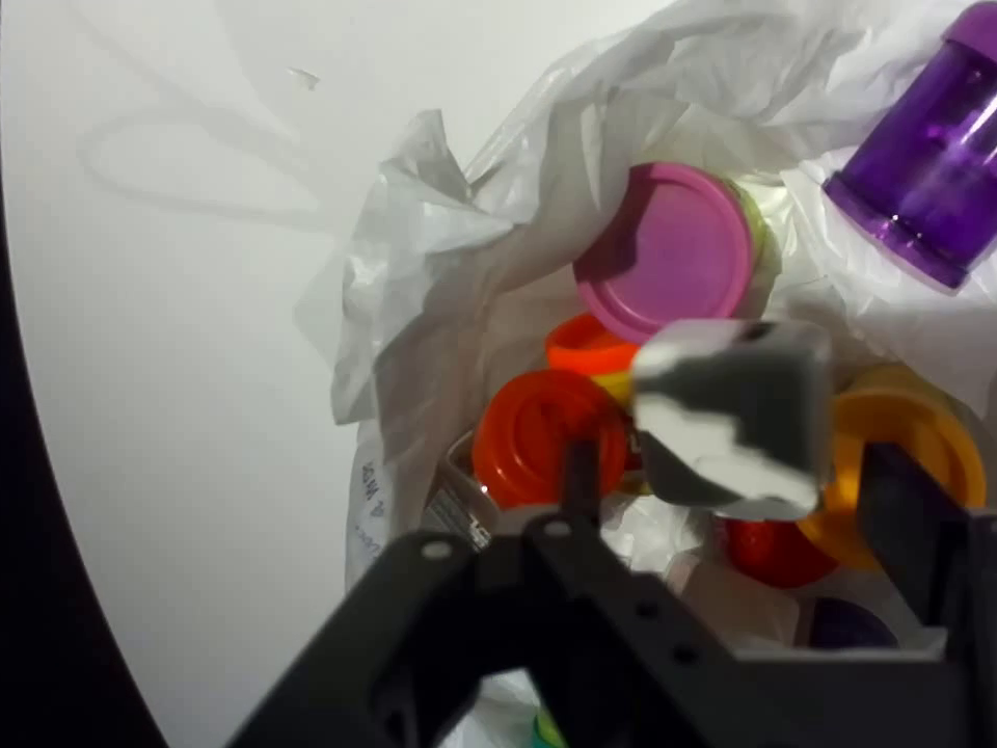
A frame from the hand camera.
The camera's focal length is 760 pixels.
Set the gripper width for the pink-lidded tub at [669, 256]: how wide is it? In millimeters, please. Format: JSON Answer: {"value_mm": 42}
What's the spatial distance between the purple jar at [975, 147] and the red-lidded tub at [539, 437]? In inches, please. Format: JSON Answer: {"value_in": 5.2}
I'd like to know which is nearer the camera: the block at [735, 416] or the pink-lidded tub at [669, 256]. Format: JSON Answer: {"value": "block"}
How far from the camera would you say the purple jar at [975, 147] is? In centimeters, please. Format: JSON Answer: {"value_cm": 18.3}
